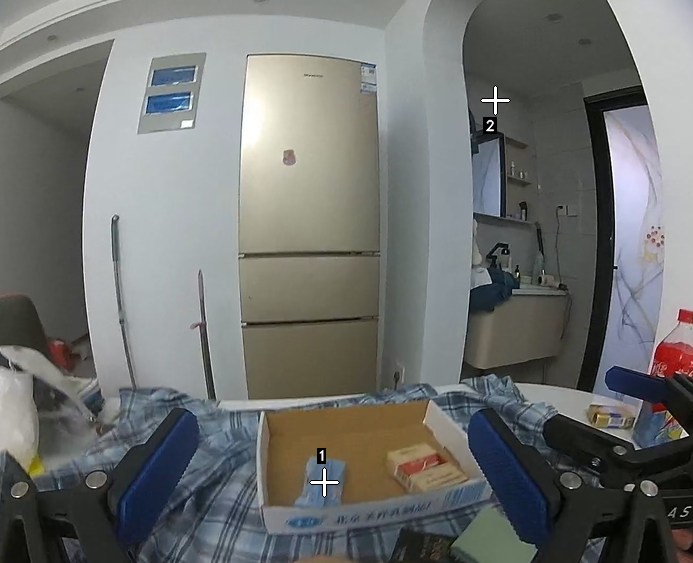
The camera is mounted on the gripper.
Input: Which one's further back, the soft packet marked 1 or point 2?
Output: Point 2
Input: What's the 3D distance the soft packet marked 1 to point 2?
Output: 96.9 inches
